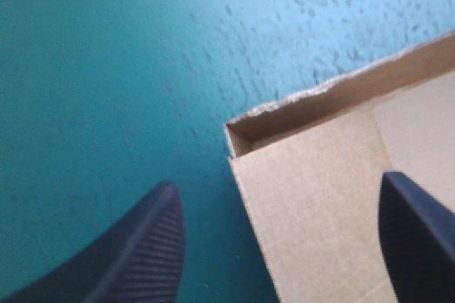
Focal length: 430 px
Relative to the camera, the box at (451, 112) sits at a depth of 324 mm.
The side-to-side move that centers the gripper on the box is 132 mm right.
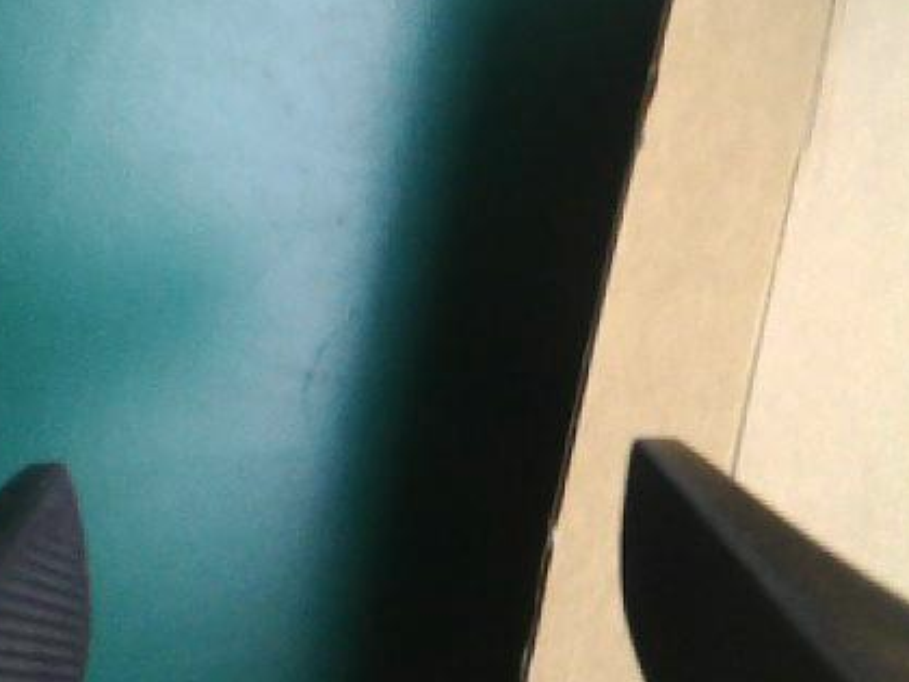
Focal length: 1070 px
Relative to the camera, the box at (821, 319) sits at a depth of 282 mm.
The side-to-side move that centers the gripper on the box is 126 mm right.
